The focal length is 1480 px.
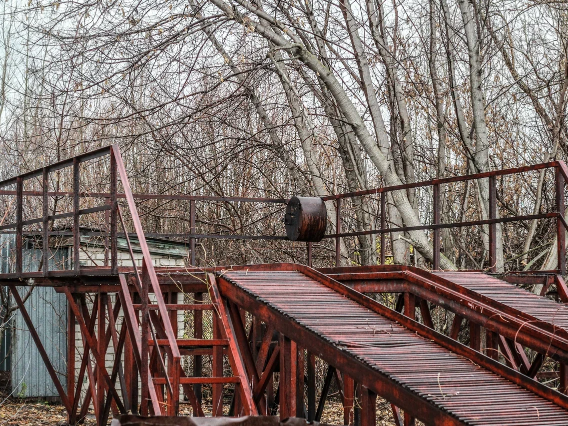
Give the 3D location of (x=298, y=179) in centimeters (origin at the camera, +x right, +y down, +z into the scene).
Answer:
(32, -71, 3155)

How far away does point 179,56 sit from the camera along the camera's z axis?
24.9 meters

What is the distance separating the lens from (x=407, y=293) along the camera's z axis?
1477 cm

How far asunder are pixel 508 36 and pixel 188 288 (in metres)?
11.0

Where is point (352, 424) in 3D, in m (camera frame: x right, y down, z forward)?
(1.02, 3.15, 22.05)

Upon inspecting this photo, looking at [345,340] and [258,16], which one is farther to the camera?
[258,16]

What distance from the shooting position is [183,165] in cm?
2928

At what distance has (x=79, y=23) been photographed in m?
24.2

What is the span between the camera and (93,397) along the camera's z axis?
21852 millimetres

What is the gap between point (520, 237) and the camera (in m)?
30.2

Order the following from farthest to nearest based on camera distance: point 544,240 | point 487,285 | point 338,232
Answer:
1. point 544,240
2. point 338,232
3. point 487,285

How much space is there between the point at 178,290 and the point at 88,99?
6.81 metres

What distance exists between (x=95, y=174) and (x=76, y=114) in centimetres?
2355

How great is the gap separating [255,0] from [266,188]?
56.2ft

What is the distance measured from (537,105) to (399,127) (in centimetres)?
303

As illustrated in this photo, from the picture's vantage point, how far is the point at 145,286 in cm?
1326

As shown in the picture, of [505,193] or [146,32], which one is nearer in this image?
[146,32]

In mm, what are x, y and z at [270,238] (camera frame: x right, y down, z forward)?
(-226, 412, 23937)

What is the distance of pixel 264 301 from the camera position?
12468 millimetres

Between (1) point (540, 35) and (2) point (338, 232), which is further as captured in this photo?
(1) point (540, 35)

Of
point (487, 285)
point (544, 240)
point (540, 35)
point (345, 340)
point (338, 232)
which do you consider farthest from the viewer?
point (540, 35)

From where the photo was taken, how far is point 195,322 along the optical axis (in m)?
22.2

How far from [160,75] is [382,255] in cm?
542
